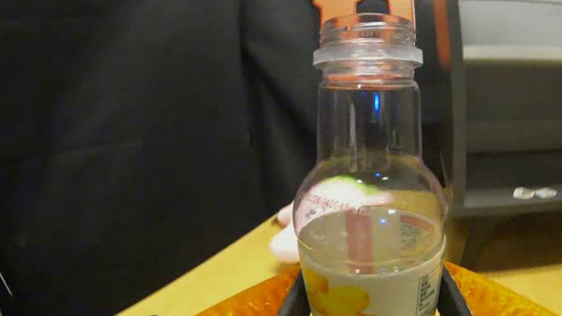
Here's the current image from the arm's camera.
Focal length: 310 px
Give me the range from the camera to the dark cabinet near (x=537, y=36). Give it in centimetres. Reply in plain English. Measured from the camera, the dark cabinet near (x=537, y=36) is 39.6 centimetres away.
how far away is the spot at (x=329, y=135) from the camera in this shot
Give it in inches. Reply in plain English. The spot at (x=329, y=135) lies at roughly 4.2 inches from the camera.
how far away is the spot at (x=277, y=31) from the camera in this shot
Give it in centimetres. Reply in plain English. The spot at (x=277, y=31) appears at a camera distance of 83.9 centimetres.
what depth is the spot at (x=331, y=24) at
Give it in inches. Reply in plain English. The spot at (x=331, y=24) appears at a camera distance of 4.0 inches.
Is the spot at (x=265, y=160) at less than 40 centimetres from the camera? no
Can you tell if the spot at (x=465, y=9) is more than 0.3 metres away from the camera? yes
